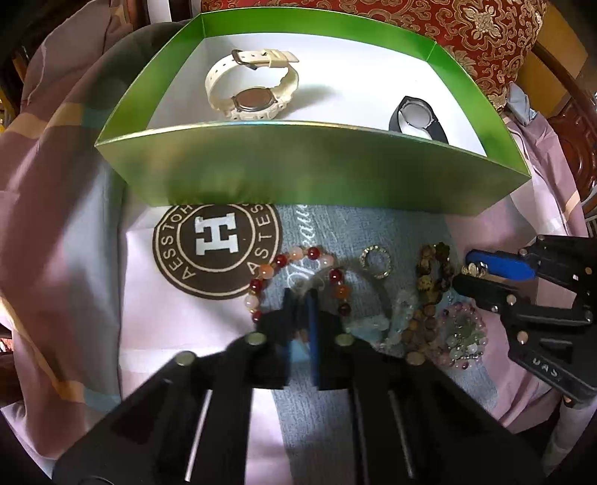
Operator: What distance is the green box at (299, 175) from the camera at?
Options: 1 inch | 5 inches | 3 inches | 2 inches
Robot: 5 inches
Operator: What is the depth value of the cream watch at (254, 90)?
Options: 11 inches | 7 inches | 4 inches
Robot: 7 inches
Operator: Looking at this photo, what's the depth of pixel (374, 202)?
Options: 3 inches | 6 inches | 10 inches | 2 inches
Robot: 6 inches
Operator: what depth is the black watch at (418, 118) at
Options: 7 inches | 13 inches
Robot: 7 inches
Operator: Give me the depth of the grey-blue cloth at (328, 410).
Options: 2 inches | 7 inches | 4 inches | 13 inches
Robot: 4 inches
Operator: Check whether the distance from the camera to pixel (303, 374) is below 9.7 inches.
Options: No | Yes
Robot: Yes
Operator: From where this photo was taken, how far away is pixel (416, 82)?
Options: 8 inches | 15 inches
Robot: 8 inches
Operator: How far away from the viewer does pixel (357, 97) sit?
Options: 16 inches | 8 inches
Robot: 8 inches
